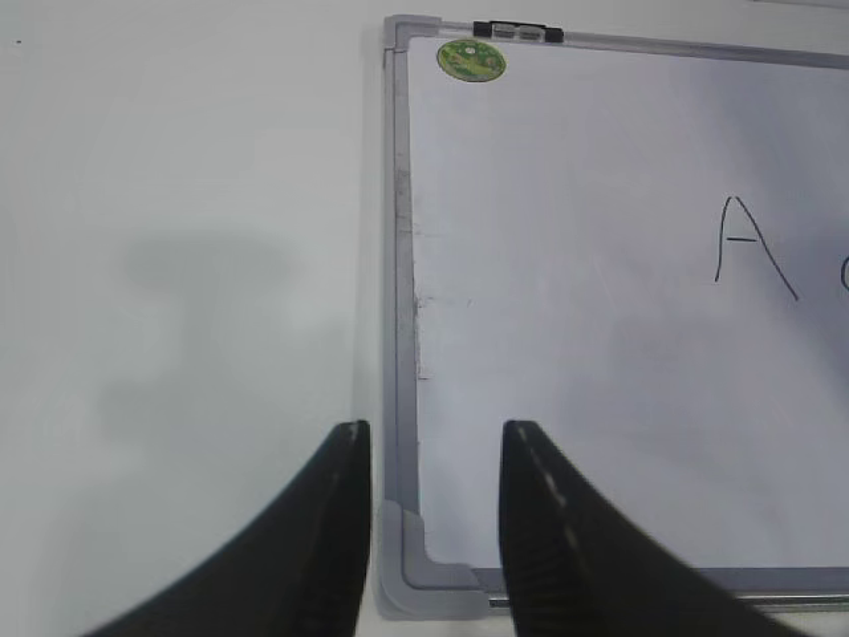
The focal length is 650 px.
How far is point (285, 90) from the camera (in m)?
0.44
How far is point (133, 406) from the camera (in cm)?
29.9
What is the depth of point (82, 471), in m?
0.28
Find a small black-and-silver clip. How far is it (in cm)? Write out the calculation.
Location: (518, 31)
Opposite edges: (472, 28), (563, 35)
Apparent span = √((563 - 472)² + (35 - 28)²) = 91 px
True span ≈ 7.1 cm
Depth = focal length × true span / apparent span = 650 × 7.1 / 91 = 50.7 cm
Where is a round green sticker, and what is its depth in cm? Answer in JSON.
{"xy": [471, 57], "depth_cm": 47.9}
